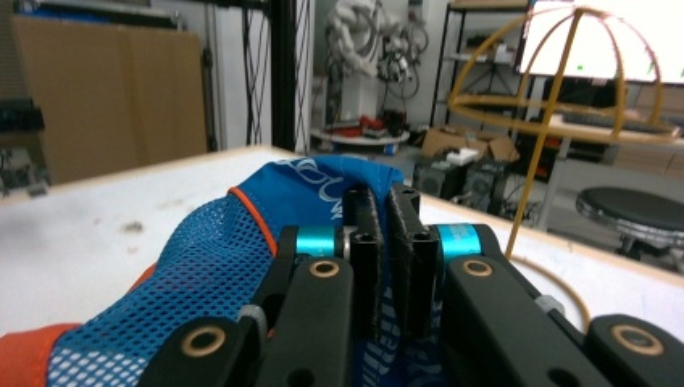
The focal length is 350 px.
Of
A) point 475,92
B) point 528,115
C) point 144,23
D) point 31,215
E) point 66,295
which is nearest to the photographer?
point 66,295

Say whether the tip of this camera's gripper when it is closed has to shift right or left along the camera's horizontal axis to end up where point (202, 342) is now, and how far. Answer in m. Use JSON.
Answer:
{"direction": "left", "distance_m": 0.030}

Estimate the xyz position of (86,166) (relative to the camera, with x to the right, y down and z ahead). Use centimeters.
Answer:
(-121.6, -12.4, 165.5)

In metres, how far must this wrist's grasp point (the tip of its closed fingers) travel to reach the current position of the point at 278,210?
0.055

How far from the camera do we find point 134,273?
13.39 inches

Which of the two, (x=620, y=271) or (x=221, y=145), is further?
(x=221, y=145)

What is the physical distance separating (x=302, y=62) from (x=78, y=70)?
38.68 inches

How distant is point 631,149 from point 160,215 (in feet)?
8.183

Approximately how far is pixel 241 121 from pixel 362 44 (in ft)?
4.703

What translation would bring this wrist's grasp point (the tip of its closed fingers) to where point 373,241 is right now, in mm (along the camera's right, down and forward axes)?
(-1, 5, -29)

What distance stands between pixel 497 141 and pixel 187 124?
2.131m

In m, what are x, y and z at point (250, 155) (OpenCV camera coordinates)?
(-0.187, -0.077, 0.722)

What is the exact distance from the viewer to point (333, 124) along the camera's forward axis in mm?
3139

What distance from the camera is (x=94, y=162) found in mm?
1670

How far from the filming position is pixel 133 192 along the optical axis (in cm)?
51.9

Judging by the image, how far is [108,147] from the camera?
5.554 feet

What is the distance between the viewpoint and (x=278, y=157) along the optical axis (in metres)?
0.721

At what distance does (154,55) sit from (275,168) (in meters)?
1.908

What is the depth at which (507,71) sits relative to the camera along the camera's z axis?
304.1 centimetres

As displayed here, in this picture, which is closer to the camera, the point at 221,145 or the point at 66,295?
the point at 66,295

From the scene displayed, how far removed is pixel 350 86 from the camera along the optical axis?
10.320 feet

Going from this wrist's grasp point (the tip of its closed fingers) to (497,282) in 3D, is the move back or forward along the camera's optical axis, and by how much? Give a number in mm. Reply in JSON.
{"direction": "back", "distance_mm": 48}

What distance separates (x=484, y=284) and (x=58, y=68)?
194.5 cm

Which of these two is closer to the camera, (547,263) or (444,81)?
(547,263)

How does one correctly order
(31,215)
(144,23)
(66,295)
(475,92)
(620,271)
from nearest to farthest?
(66,295) → (620,271) → (31,215) → (144,23) → (475,92)

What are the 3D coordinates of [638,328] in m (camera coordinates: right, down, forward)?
(0.044, 0.020, 0.052)

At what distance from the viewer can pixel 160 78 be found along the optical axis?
1765mm
